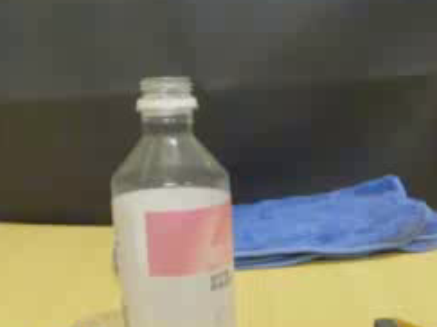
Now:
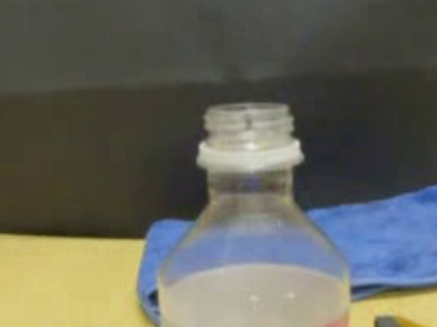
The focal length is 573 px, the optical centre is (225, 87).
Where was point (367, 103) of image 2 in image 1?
[308, 112]
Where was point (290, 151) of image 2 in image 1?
[188, 105]
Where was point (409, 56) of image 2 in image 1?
[344, 70]
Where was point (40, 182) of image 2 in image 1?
[35, 176]
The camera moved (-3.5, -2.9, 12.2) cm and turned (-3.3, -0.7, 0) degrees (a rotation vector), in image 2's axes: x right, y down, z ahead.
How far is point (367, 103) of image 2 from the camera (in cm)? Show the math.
In image 1: (308, 112)
Lens distortion: small
Corrected for the turn = (308, 112) rotated by (3.3, 0.7, 0) degrees = (315, 79)
Disparity in x = 315 - 367 = -52 px
Pixels from centre = 315 - 225 = 90 px
Depth = (focal length · move right - pixels from centre · move ahead) / disparity = (573 · (-3.5) - 90 · 12.2) / (-52) = (-2005.5 - 1098) / (-52) = -3103.5 / (-52) = 59.7 cm
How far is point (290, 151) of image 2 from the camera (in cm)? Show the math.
In image 1: (188, 105)
Lens distortion: too large to triangulate
Estimated depth ≈ 17.3 cm
